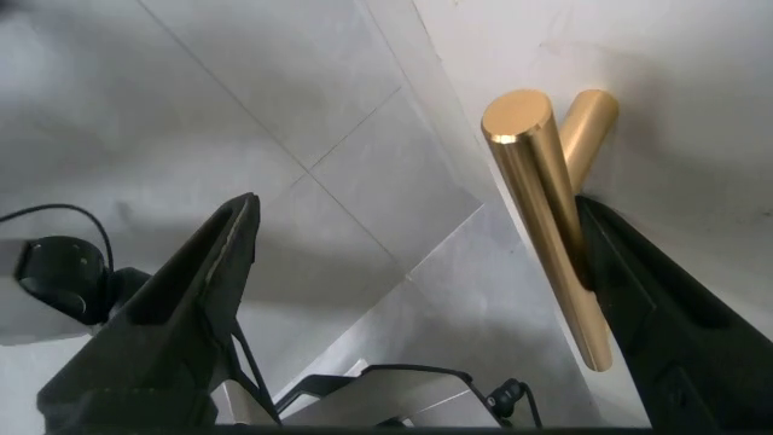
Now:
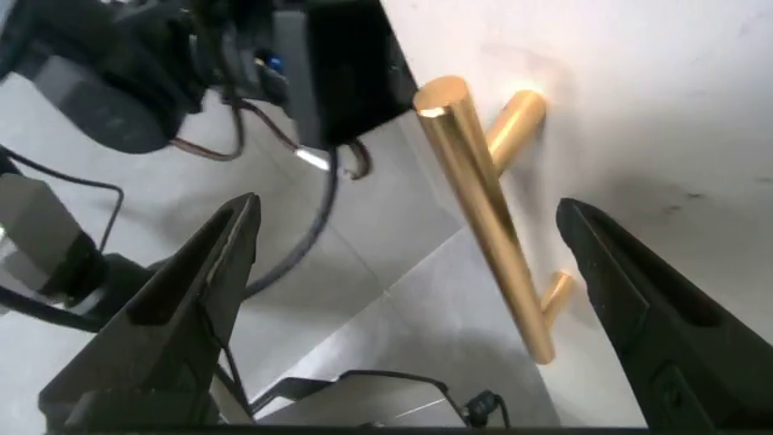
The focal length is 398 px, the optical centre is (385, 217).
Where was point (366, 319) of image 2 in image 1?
[388, 306]
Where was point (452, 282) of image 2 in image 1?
[474, 264]
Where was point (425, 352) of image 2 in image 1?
[451, 335]
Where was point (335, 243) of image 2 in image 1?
[354, 232]
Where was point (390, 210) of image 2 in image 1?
[411, 194]
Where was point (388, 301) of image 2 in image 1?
[409, 285]
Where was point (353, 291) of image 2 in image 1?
[374, 277]
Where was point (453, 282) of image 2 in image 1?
[475, 263]
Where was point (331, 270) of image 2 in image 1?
[352, 257]
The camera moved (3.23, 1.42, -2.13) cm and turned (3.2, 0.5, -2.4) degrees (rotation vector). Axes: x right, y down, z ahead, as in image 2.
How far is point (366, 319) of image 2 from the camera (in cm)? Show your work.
Match in image 1: (388, 306)
Lens distortion: small
Corrected for the turn = (388, 306) rotated by (-3.2, -0.5, 2.4) degrees = (380, 330)
Disparity in x = 380 - 366 = 14 px
Pixels from centre = 380 - 385 = -5 px
Depth = (focal length * move right - pixels from centre * move ahead) / disparity = (398 * 3.23 - (-5) * (-2.13)) / 14 = (1285.54 - 10.65) / 14 = 1274.89 / 14 = 91.1 cm
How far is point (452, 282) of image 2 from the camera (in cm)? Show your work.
Match in image 1: (474, 264)
Lens distortion: small
Corrected for the turn = (474, 264) rotated by (-3.2, -0.5, 2.4) degrees = (469, 290)
Disparity in x = 469 - 452 = 17 px
Pixels from centre = 469 - 385 = 84 px
Depth = (focal length * move right - pixels from centre * move ahead) / disparity = (398 * 3.23 - 84 * (-2.13)) / 17 = (1285.54 - (-178.92)) / 17 = 1464.46 / 17 = 86.1 cm
